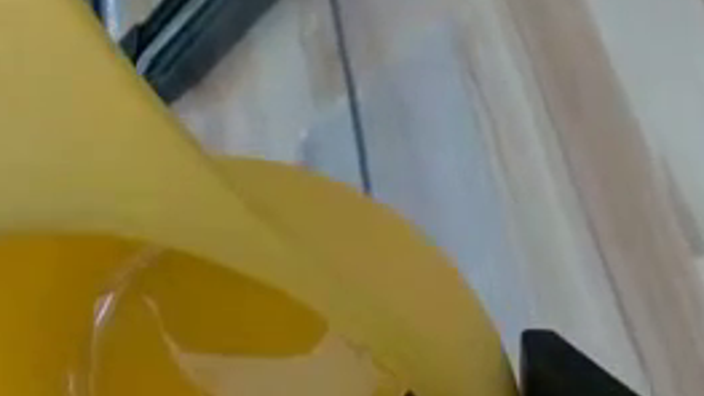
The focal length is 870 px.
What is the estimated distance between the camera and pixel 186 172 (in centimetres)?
7.9

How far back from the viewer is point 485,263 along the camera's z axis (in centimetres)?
38.4

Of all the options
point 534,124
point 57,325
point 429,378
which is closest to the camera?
point 429,378

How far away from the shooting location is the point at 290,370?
0.123m

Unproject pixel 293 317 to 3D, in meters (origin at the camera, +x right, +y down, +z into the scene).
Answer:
(-0.008, 0.016, 0.120)

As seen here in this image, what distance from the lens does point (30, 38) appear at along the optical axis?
0.267 ft

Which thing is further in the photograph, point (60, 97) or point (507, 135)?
point (507, 135)

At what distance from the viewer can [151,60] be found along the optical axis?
0.649 meters

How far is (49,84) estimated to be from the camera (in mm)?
81

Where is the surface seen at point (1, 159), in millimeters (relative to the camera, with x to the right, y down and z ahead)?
(-32, -3, 82)

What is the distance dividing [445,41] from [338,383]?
0.341m

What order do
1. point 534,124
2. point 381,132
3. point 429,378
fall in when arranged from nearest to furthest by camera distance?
point 429,378 → point 534,124 → point 381,132

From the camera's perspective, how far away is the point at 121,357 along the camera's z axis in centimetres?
12.7

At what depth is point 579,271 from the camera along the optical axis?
34.5 centimetres

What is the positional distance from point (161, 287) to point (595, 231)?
0.254 m

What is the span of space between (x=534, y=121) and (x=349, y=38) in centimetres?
15.6

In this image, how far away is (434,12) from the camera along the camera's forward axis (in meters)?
0.453

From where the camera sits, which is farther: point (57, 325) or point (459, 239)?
point (459, 239)

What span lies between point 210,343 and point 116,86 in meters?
0.055

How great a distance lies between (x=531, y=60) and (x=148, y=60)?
1.142 ft

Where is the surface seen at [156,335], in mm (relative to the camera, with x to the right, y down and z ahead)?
(-28, 20, 127)

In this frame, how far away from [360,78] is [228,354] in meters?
0.373
